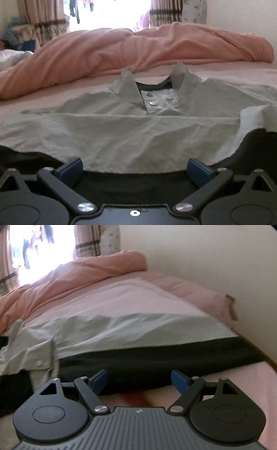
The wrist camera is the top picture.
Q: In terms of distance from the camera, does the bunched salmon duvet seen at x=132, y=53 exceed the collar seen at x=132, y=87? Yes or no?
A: yes
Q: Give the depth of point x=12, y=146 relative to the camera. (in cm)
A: 15.3
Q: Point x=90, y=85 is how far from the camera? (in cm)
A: 46.0
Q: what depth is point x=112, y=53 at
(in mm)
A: 538
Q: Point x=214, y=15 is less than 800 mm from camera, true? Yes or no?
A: no
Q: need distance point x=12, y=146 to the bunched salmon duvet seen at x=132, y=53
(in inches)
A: 19.3
